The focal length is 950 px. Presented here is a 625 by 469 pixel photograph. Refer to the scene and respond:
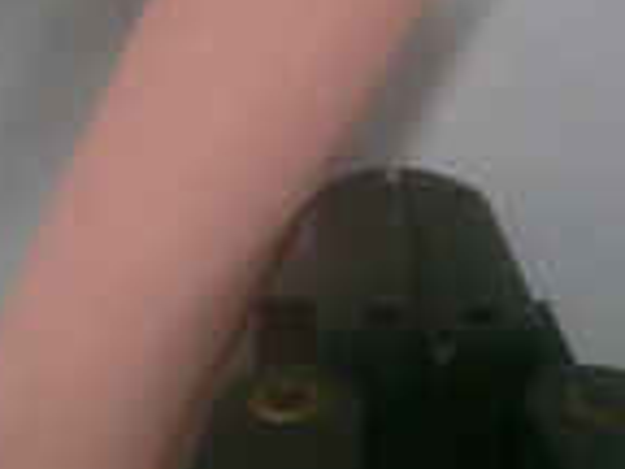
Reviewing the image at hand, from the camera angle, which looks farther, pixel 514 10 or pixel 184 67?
pixel 514 10

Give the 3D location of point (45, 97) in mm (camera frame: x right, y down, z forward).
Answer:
(-35, -18, 122)

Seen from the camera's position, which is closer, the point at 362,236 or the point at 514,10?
the point at 362,236

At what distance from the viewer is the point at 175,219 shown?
0.308ft

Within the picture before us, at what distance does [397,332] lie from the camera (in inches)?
2.93

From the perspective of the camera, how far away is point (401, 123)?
0.125 m

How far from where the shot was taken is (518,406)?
0.072 meters

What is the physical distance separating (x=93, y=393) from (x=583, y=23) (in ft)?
0.283

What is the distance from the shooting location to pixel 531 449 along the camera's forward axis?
0.224 ft

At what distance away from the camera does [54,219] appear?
0.317 ft

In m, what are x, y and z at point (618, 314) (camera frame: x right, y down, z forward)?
(0.038, 0.010, 0.119)

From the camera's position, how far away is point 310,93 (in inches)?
3.46

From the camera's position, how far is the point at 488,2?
13.2 cm

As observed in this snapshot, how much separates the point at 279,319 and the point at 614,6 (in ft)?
0.249
